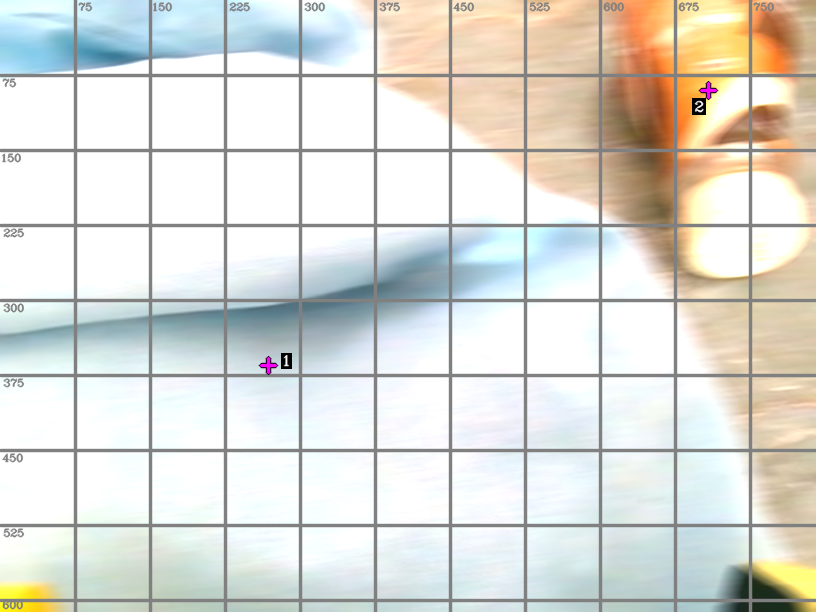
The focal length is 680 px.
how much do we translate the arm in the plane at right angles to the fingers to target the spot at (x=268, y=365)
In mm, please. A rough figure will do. 18 millimetres to the left; 25 millimetres up.
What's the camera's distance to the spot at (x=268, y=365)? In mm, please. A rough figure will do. Around 102 millimetres.
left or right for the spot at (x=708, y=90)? Right.
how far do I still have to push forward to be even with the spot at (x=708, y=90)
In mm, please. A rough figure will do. Around 172 millimetres.
